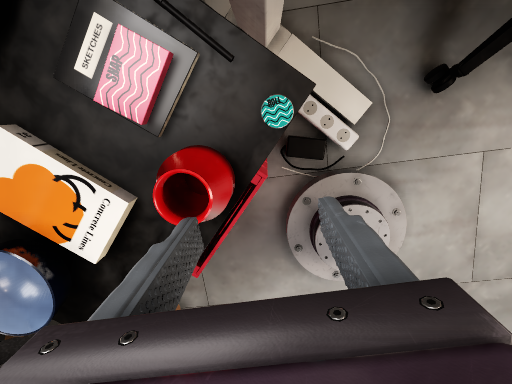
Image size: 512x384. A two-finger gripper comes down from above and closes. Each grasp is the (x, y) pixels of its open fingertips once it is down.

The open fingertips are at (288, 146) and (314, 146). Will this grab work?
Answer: No

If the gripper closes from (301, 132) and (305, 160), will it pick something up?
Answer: Yes

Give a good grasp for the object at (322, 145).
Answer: [[303, 160], [307, 133]]

